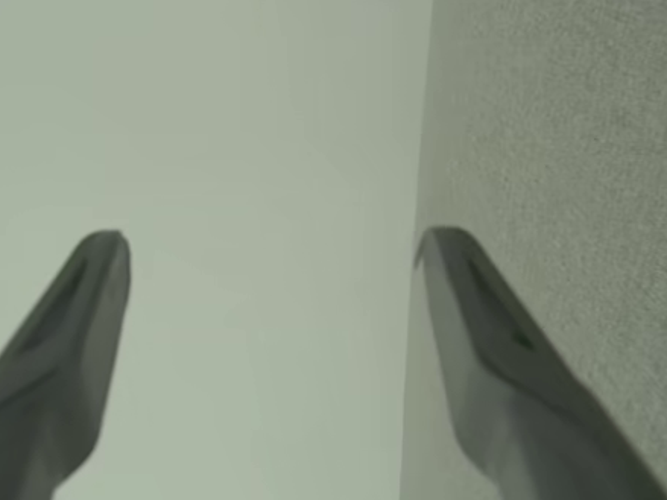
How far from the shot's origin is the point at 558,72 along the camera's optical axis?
0.266m

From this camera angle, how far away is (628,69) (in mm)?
222

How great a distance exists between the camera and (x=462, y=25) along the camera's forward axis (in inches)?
14.68

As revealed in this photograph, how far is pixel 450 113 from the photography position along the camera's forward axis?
40.3 centimetres

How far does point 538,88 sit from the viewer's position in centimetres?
28.7

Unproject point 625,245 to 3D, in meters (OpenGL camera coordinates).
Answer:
(0.087, 0.002, -0.236)

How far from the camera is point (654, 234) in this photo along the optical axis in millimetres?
220

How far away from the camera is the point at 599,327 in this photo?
0.257m

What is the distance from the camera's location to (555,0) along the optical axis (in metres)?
0.264

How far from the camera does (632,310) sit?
0.237 metres
